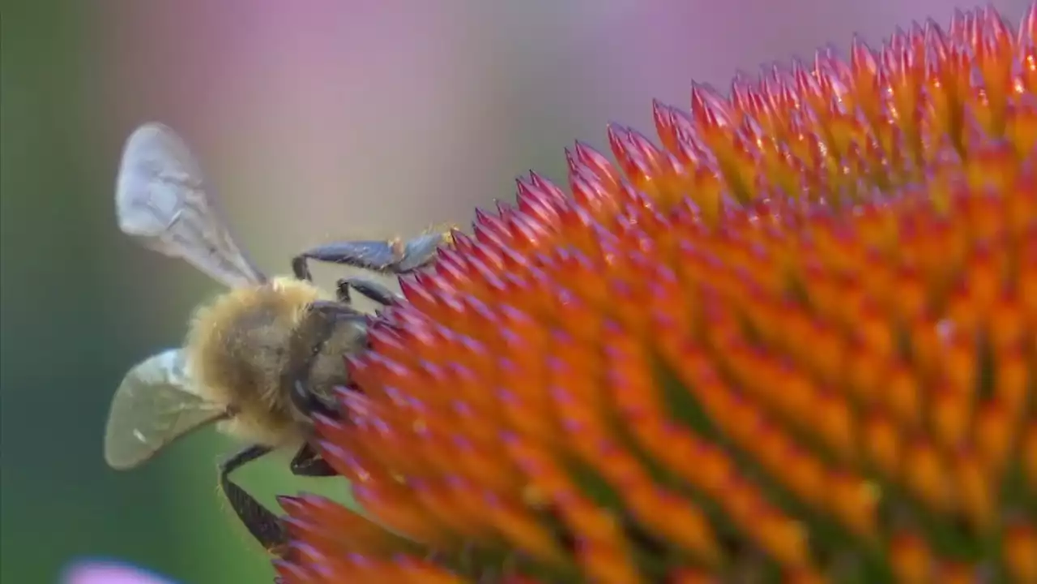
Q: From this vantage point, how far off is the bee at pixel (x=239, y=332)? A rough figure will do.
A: 5 centimetres
